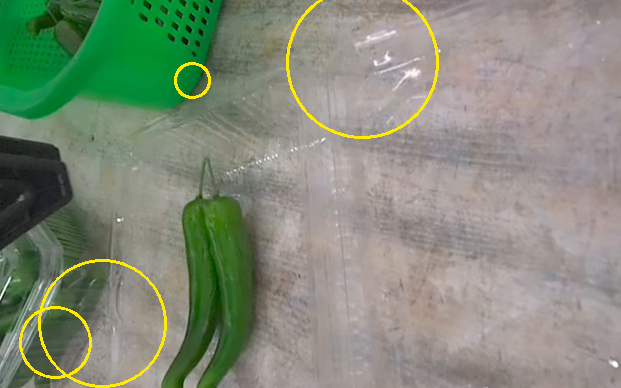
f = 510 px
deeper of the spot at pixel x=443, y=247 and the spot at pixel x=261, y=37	The spot at pixel x=261, y=37
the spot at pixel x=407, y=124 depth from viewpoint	26.0 cm
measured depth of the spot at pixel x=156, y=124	37.3 cm
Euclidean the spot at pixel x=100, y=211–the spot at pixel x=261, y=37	17.2 cm
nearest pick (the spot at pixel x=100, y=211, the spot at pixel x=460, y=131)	The spot at pixel x=460, y=131
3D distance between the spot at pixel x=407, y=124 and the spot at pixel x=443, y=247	6.3 cm
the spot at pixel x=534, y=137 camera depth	22.3 cm
